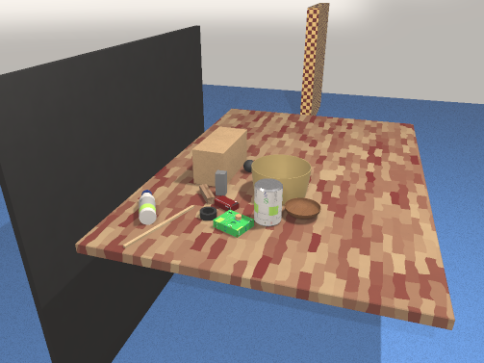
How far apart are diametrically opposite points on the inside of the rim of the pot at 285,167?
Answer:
17.4cm
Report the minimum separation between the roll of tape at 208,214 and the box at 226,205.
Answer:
3.1cm
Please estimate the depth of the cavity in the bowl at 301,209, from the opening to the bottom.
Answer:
2.2cm
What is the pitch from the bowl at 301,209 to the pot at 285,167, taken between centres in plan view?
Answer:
14.6cm
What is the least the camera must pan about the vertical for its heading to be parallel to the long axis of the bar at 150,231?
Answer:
36 degrees
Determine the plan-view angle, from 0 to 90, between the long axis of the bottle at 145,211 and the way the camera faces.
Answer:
13 degrees
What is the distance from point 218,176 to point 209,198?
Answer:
7.5cm
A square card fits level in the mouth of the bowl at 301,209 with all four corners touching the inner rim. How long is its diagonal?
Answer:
9.7cm
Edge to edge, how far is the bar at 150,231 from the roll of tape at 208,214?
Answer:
4.1cm
